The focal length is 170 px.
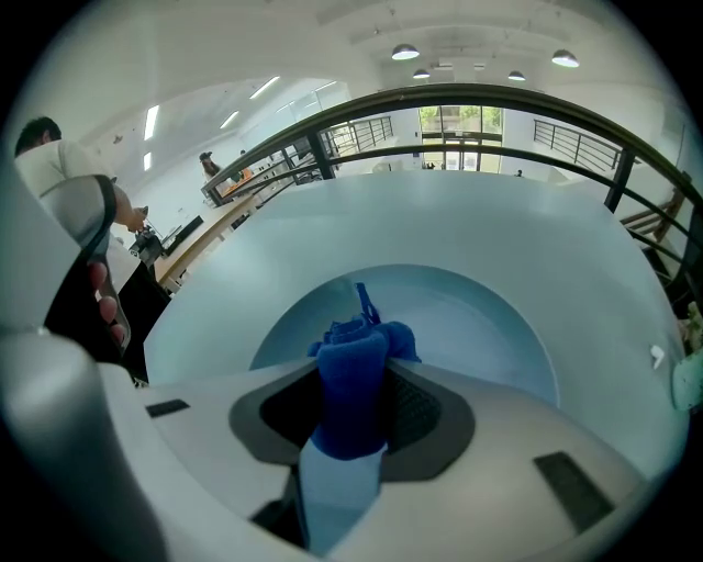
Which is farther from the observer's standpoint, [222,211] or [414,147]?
[222,211]

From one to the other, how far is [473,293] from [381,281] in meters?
0.095

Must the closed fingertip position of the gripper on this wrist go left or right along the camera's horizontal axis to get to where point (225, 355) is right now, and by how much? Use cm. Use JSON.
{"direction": "left", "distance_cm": 17.2}

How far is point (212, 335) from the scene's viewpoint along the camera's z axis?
8.49 inches

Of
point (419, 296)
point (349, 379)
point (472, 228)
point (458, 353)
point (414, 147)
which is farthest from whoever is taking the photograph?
point (414, 147)

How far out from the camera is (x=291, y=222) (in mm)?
407

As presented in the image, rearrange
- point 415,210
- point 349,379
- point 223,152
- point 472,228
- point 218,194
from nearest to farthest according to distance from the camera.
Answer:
1. point 349,379
2. point 472,228
3. point 415,210
4. point 218,194
5. point 223,152

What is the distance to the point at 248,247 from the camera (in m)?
0.385

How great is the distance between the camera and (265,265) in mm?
304

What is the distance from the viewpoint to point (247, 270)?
0.311 metres

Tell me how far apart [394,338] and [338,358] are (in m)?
0.044

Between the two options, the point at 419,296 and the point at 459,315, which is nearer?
the point at 459,315

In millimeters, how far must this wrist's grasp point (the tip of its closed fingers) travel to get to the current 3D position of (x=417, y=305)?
96

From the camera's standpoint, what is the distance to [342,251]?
0.875 ft

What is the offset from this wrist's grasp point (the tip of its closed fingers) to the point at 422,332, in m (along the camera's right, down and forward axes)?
(0.075, 0.002, 0.040)

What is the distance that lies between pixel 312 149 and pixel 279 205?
41.6 centimetres

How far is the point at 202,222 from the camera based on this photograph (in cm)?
107.1

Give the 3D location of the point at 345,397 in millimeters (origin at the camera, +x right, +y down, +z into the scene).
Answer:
(-4, 68, 78)

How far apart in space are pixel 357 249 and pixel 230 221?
41.92 inches

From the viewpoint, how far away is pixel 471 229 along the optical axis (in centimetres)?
22.5

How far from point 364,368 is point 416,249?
0.192m

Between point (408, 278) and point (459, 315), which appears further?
point (408, 278)

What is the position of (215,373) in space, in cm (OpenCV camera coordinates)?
(-18.8, 13.7, 16.7)

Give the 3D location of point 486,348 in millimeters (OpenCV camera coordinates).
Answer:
(116, 64, 111)

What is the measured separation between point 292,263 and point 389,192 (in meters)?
0.288

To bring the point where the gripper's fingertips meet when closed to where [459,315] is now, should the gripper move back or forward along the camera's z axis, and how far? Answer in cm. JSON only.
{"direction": "forward", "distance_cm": 3.3}

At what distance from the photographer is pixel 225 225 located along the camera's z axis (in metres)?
0.875
